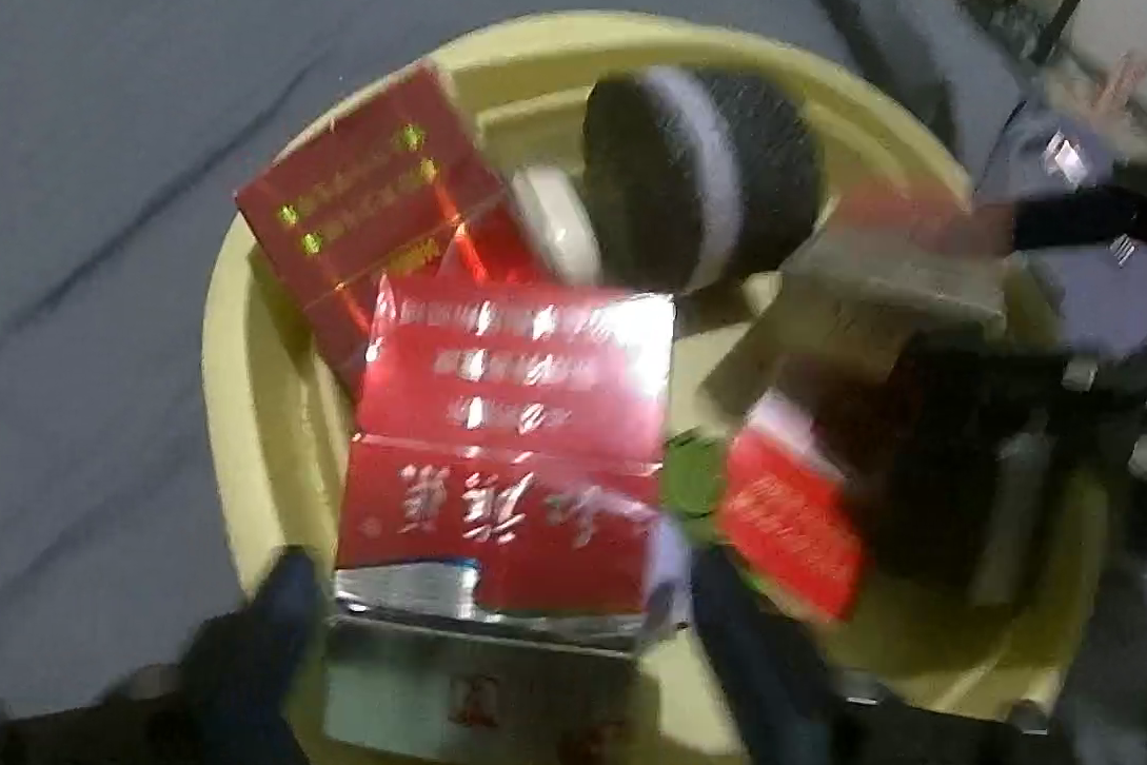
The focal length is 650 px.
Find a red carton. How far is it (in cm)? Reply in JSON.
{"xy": [375, 197], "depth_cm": 12.0}
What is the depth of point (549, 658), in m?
0.092
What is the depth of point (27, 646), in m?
0.134
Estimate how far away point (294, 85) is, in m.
0.221
